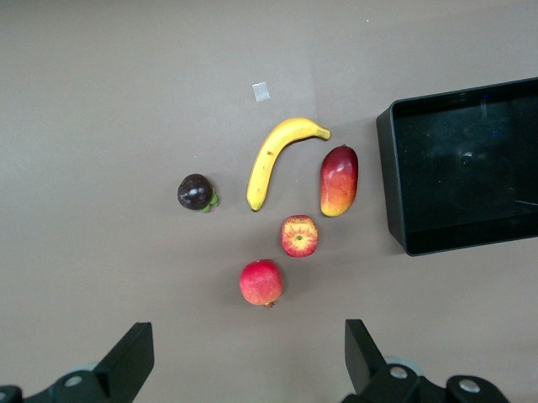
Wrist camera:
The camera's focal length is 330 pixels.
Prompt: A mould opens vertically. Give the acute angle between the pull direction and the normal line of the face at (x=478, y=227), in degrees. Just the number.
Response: 87

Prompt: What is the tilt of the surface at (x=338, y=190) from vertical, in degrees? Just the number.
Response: 77

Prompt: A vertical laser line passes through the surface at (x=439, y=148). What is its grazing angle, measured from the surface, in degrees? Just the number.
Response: 90

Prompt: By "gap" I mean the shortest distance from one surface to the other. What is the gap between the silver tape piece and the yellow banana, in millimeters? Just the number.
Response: 54

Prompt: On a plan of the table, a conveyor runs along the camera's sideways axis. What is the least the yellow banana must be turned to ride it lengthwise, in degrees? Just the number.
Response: 47

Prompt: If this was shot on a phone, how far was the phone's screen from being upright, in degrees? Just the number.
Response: 82

